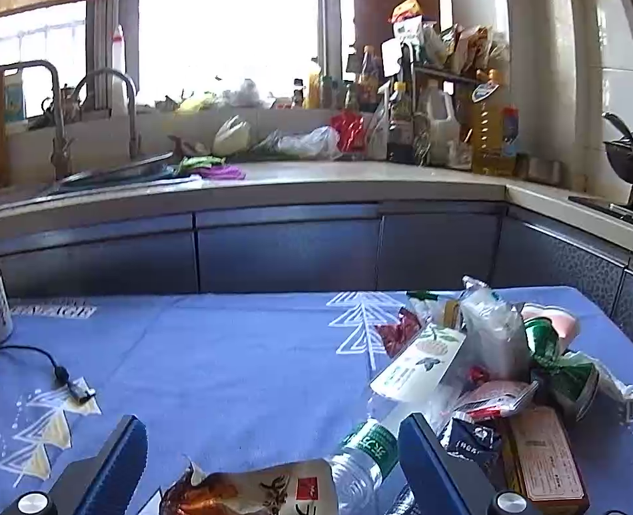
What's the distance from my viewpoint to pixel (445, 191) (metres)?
0.907 m
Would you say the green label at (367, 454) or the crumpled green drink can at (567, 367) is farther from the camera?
The crumpled green drink can
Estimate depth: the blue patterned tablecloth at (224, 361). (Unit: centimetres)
41.1 cm
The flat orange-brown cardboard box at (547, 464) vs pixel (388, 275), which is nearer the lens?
The flat orange-brown cardboard box at (547, 464)
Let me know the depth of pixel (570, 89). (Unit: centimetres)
111.6 cm
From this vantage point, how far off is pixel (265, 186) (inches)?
29.2 in
